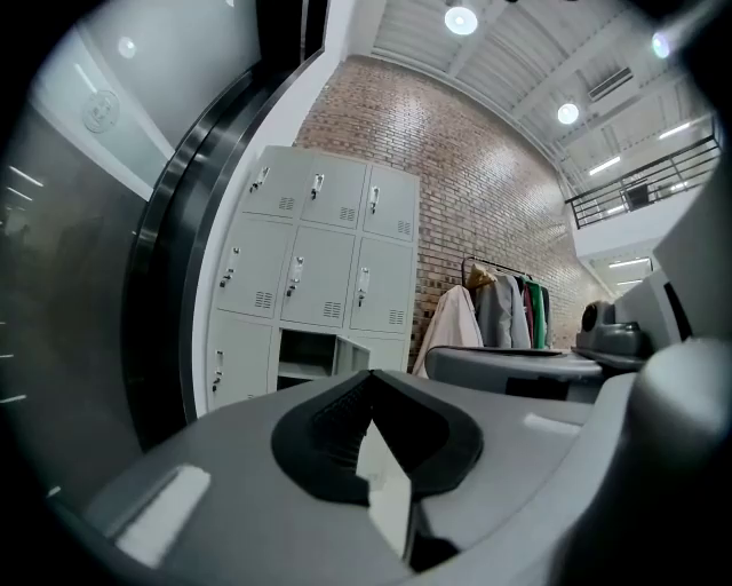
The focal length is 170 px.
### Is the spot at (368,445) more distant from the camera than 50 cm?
Yep.

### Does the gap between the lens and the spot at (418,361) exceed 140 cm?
Nope.

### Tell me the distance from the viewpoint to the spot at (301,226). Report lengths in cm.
About 70.7 cm.

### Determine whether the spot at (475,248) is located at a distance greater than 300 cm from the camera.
Nope.

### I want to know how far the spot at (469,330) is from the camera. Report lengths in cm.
About 93.1 cm.

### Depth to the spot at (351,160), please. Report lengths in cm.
About 80.0 cm.

